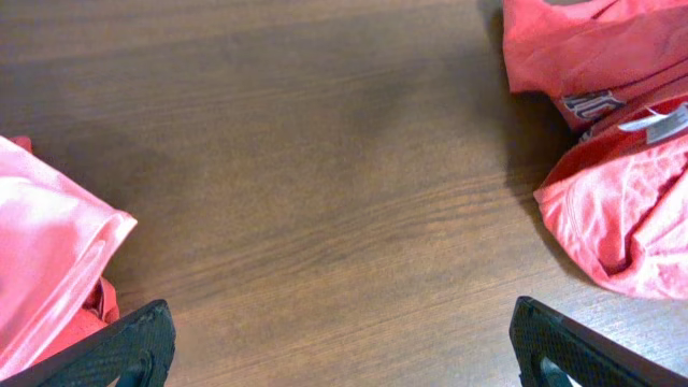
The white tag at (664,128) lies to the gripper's right.
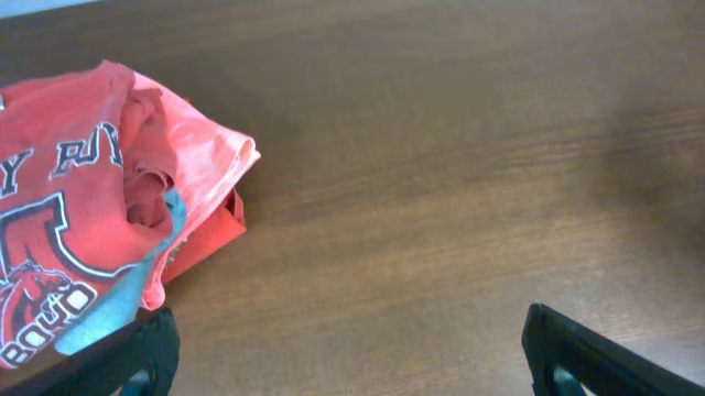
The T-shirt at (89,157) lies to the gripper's left.
